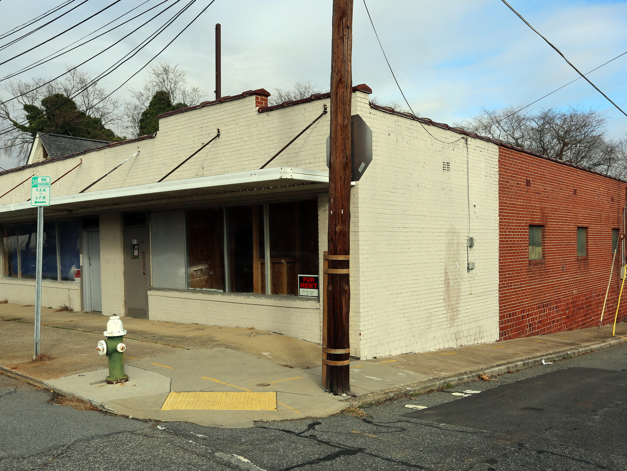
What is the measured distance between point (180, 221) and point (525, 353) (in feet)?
26.1

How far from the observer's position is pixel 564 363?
1101cm

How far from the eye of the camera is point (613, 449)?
526 cm

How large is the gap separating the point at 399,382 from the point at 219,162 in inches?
234

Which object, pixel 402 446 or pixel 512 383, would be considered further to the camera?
pixel 512 383

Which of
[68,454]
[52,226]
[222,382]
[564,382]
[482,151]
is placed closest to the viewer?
[68,454]

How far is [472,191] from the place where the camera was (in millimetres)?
12185

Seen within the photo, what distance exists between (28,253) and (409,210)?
13370 mm

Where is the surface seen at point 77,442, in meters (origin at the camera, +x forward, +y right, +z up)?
(5.16, -2.28, -1.99)

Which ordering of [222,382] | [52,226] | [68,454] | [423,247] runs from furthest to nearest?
[52,226] → [423,247] → [222,382] → [68,454]

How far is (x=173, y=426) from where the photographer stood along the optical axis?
5.69 m

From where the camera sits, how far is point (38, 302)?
8.47 meters

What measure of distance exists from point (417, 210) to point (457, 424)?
5.25 m

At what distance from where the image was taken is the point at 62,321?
13.1m

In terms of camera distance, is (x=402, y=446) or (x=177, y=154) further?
(x=177, y=154)

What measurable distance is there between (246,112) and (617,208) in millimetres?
15498

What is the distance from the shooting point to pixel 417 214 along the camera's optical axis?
1055 centimetres

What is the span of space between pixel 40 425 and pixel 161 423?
1284mm

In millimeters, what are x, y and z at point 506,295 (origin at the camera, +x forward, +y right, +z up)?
(13374, 4764, -1481)

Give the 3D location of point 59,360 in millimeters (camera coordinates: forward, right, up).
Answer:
(8737, -4165, -2048)

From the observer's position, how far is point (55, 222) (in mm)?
16078

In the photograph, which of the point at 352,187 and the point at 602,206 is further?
the point at 602,206

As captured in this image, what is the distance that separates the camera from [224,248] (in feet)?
37.6
